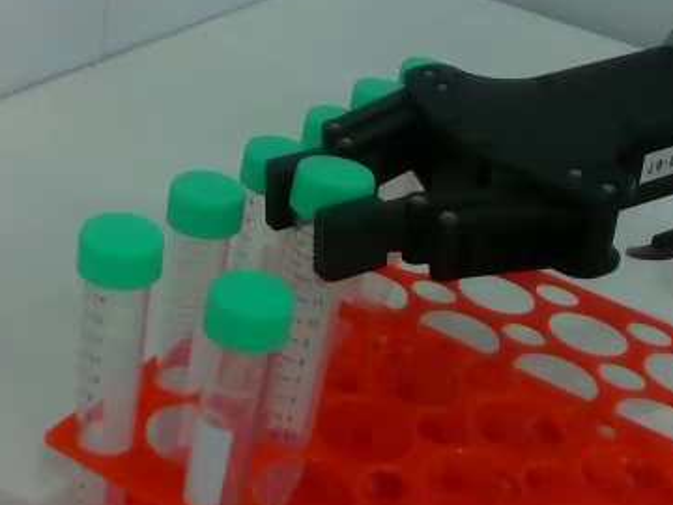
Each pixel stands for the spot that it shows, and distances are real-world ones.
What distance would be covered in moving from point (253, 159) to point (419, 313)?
0.337ft

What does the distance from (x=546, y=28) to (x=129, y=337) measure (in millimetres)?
694

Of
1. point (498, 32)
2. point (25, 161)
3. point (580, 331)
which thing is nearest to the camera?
point (580, 331)

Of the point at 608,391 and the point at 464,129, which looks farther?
the point at 608,391

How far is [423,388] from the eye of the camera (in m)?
0.361

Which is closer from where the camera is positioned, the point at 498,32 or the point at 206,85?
the point at 206,85

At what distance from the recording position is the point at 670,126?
0.326 metres

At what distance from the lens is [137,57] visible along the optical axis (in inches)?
26.61

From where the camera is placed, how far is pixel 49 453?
371 mm

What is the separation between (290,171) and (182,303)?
0.047m

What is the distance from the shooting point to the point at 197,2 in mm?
739

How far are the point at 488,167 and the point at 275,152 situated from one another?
6.1 centimetres

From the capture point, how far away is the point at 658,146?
1.068 feet

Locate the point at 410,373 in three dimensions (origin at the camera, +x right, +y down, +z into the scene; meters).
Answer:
(0.024, 0.039, 0.367)

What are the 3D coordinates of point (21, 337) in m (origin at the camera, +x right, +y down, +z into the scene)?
(-0.117, 0.032, 0.421)

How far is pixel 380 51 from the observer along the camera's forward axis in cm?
78.2

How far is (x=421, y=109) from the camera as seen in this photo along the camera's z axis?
32.6 centimetres
